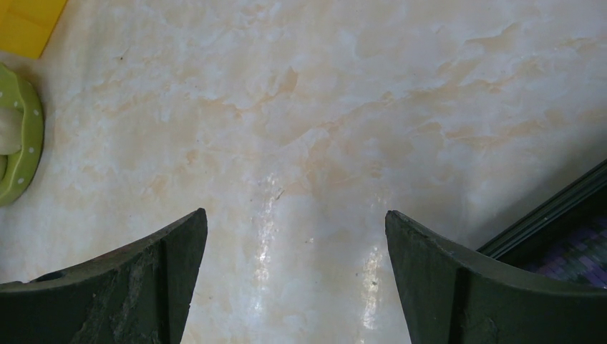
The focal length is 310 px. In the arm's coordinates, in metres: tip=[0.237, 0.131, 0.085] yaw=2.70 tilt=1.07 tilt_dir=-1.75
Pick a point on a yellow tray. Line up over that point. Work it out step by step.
Yellow tray: pixel (28, 16)
Where the gripper would land: (343, 217)
Offset right in the image ≈ -0.370 m
Offset up in the image ≈ 0.234 m
Image right, in the arm's axes = (cos(yaw), sin(yaw)) = (cos(2.70), sin(2.70)) = (-0.904, 0.427)
Image up, in the arm's axes = (-sin(yaw), cos(yaw)) = (-0.427, -0.904)
Move = offset right · image right + offset up · image up = -0.370 · (-0.904, 0.427) + 0.234 · (-0.427, -0.904) = (0.235, -0.370) m
Target = tip + move = (0.237, 0.131) + (0.235, -0.370) = (0.472, -0.239) m
Length of the move = √(0.235² + (-0.370)²) = 0.438 m
Lined up already (within 0.02 m)? 0.438 ≥ 0.02, so no
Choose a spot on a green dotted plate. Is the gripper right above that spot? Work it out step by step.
Green dotted plate: pixel (18, 93)
Where the gripper would land: (343, 217)
Offset right in the image ≈ -0.397 m
Offset up in the image ≈ 0.147 m
Image right, in the arm's axes = (cos(yaw), sin(yaw)) = (cos(2.70), sin(2.70)) = (-0.904, 0.427)
Image up, in the arm's axes = (-sin(yaw), cos(yaw)) = (-0.427, -0.904)
Move = offset right · image right + offset up · image up = -0.397 · (-0.904, 0.427) + 0.147 · (-0.427, -0.904) = (0.296, -0.302) m
Target = tip + move = (0.237, 0.131) + (0.296, -0.302) = (0.533, -0.171) m
Length of the move = √(0.296² + (-0.302)²) = 0.423 m
Lined up (within 0.02 m)? 0.423 ≥ 0.02, so no
